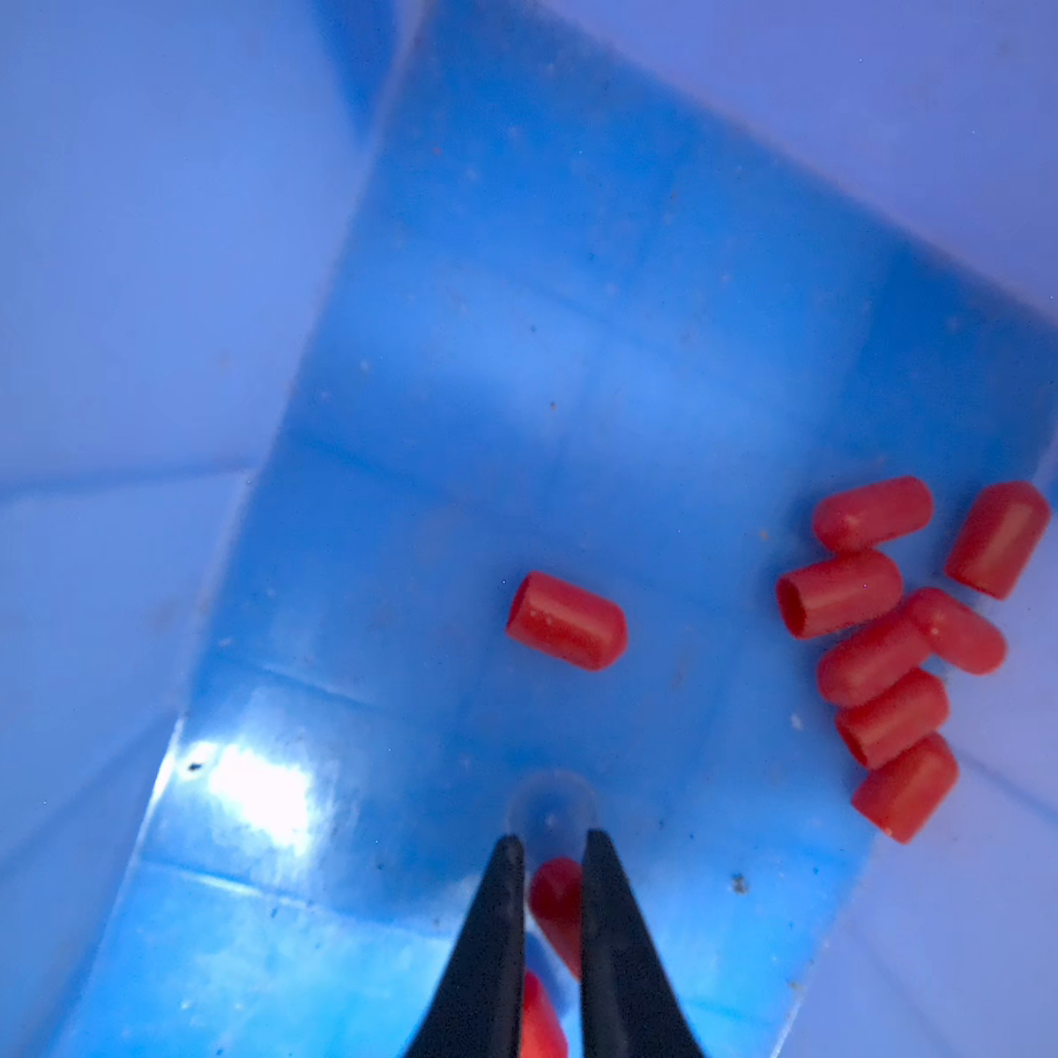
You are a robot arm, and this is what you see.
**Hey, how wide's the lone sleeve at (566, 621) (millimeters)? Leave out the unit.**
11

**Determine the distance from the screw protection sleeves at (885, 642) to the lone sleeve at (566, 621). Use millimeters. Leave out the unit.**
57

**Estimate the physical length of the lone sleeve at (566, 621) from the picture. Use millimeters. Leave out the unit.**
20

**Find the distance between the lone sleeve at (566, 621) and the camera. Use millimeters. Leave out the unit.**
95

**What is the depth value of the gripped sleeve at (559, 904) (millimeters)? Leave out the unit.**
100

